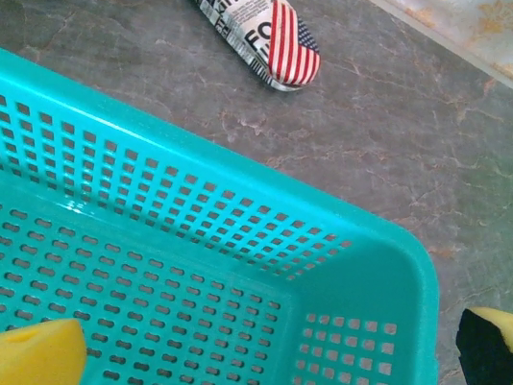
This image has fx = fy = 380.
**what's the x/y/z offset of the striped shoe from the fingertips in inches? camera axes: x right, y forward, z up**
(-0.5, 8.4, 6.8)

